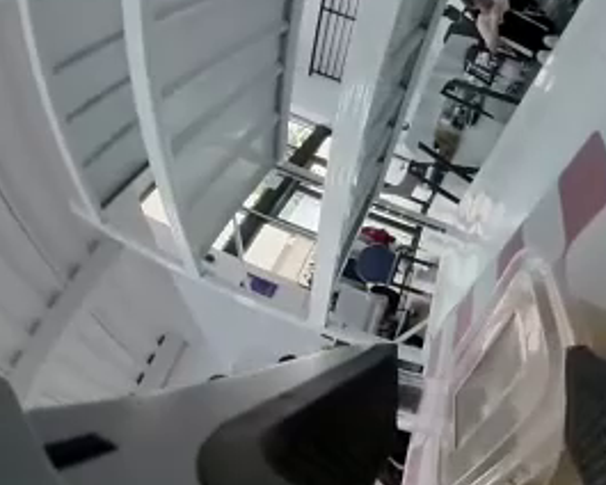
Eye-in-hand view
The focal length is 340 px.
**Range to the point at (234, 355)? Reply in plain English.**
430.2cm, roughly.

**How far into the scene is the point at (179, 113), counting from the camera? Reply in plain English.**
It's 82.1cm away.

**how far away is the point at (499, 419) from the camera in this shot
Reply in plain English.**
Somewhere near 15.4cm.

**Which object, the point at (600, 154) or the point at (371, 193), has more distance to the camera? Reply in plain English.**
The point at (371, 193) is deeper.

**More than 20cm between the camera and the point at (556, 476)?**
no

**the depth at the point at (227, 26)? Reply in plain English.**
That's 80.5cm.

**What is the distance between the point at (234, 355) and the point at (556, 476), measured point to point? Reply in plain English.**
Roughly 445.9cm.

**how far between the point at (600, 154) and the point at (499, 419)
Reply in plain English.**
I'd say 20.2cm.

